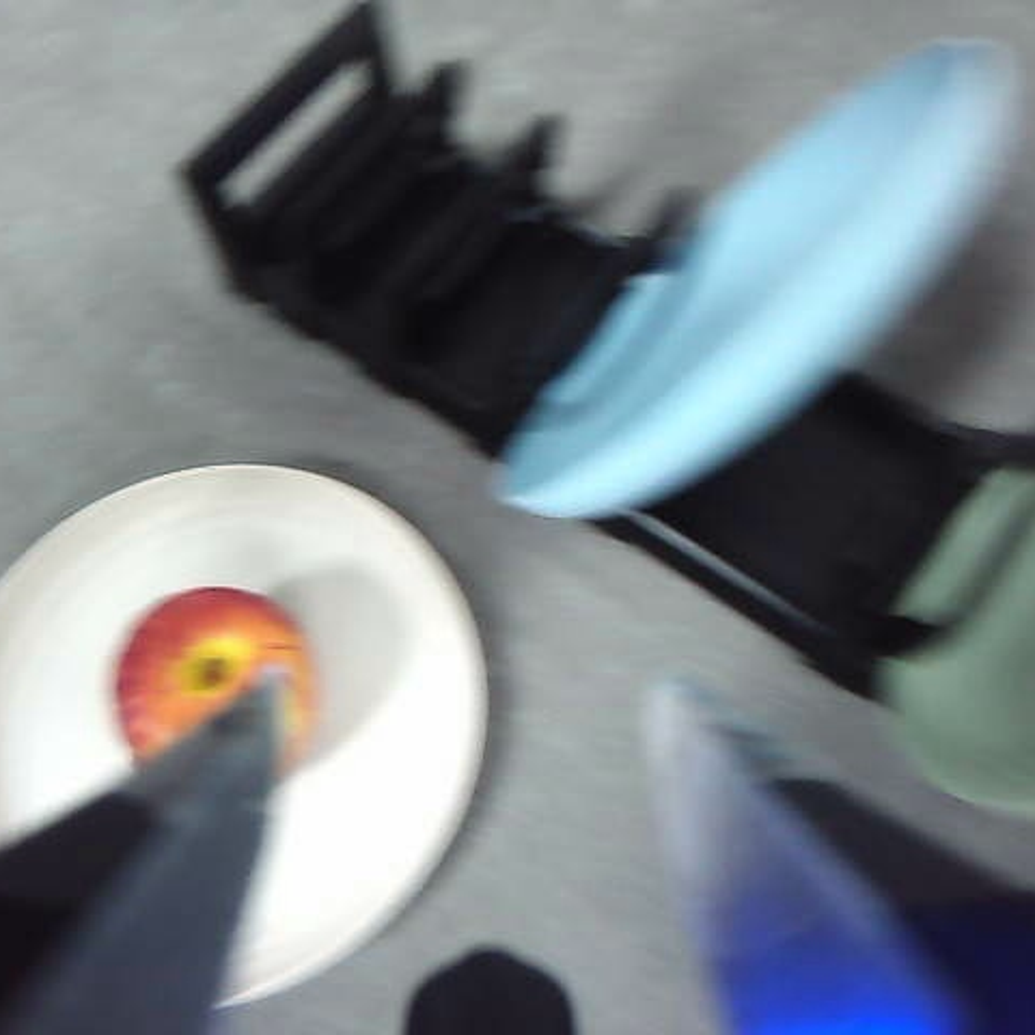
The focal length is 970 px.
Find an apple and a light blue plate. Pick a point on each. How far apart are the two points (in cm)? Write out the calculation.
Apple: pixel (201, 647), depth ≈ 32.9 cm
Light blue plate: pixel (813, 274), depth ≈ 23.6 cm
Gap across the image ≈ 20.2 cm
Depth gap = 32.9 - 23.6 = 9.3 cm
Total distance = sqrt(gap across the image^2 + depth gap^2) = sqrt(20.2^2 + 9.3^2) = 22.2 cm
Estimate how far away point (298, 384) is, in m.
0.443
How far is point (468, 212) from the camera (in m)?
0.381
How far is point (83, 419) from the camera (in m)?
0.442
